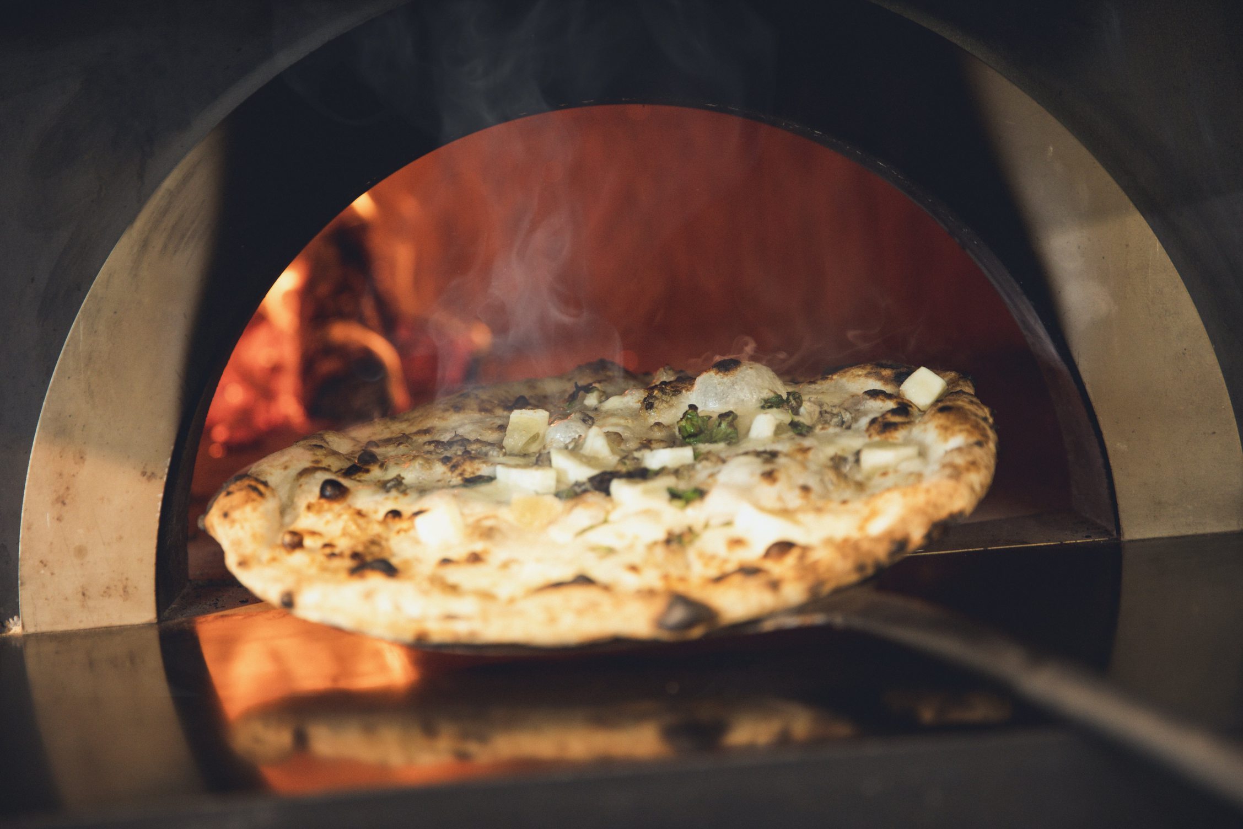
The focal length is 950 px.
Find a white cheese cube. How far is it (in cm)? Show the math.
Pixel: (767, 526)
Edges: (733, 517), (806, 538)
Apparent span = sqrt((806 - 733)^2 + (538 - 517)^2) = 76 px
Actual span ≈ 2.7 cm
Distance = focal length * actual span / apparent span = 950 * 2.7 / 76 = 33.8 cm
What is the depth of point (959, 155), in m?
0.44
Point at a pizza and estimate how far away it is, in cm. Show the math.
Pixel: (608, 502)
Edges: (222, 546), (993, 453)
Apparent span = sqrt((993 - 222)^2 + (546 - 453)^2) = 777 px
Actual span ≈ 30.5 cm
Distance = focal length * actual span / apparent span = 950 * 30.5 / 777 = 37.3 cm
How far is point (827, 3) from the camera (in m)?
0.42
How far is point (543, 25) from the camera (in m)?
0.43
